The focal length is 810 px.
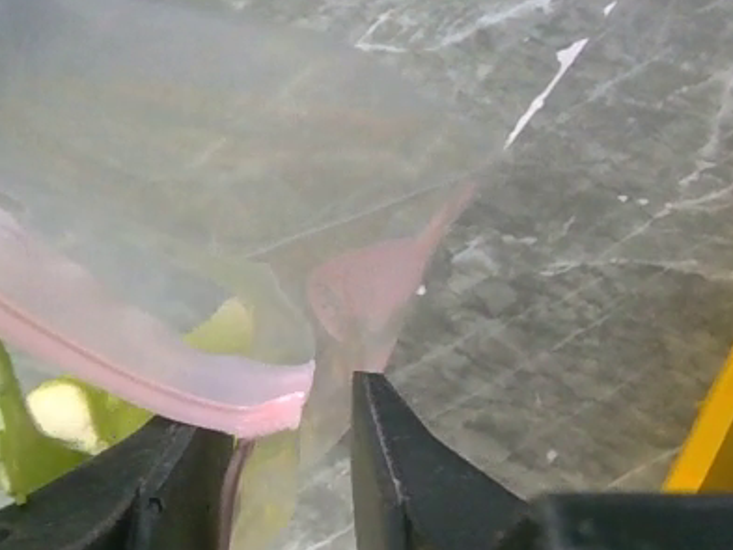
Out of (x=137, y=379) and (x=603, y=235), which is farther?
(x=603, y=235)

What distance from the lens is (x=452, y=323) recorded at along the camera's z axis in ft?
1.453

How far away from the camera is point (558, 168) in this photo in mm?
459

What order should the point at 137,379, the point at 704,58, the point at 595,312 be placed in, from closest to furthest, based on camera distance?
the point at 137,379 < the point at 595,312 < the point at 704,58

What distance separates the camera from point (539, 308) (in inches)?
17.31

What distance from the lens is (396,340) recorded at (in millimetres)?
441

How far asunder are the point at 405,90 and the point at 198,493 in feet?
1.312

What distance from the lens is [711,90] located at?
0.460 m

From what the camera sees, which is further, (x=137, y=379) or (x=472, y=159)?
(x=472, y=159)

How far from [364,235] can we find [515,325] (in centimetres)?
9.7

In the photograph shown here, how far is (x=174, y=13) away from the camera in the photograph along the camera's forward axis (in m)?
0.509

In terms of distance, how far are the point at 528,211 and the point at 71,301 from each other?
0.359 m

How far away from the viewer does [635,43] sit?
1.549 ft

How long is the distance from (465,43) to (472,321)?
0.167 m

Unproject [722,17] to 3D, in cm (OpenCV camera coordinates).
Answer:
(20.2, -14.6, 47.0)

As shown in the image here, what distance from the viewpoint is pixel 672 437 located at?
1.365ft

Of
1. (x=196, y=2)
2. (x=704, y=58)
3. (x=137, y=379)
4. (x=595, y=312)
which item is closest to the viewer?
(x=137, y=379)

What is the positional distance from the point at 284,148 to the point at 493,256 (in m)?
0.138

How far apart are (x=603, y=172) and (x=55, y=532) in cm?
42.2

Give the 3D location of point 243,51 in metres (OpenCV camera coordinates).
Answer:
(-0.077, -0.138, 0.497)

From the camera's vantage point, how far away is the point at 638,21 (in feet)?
1.560

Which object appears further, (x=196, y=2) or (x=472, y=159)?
(x=196, y=2)

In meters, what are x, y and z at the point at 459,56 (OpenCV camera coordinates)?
(0.054, -0.128, 0.482)
